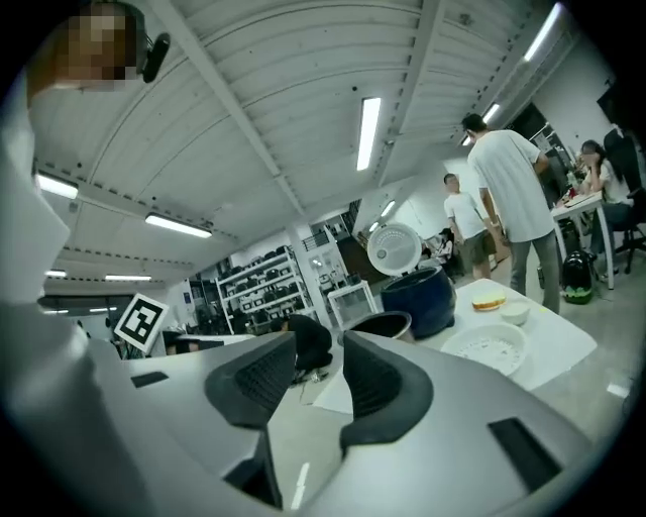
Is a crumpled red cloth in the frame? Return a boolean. False
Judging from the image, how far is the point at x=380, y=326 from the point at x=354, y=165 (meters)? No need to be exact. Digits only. 3.0
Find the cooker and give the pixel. x=419, y=297
